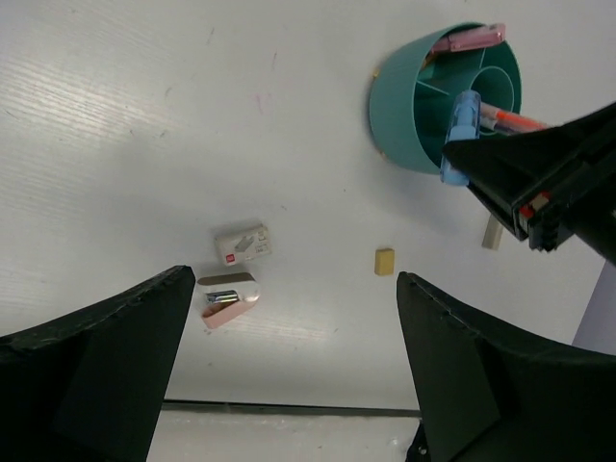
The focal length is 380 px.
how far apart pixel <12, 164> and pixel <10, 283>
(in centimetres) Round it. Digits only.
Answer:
10
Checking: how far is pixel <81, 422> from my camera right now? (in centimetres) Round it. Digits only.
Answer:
8
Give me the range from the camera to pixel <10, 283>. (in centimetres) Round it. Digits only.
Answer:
33
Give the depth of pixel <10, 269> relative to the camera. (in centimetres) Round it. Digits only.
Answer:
33
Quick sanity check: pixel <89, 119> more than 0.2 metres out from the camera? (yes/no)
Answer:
yes
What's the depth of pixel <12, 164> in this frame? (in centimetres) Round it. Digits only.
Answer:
31
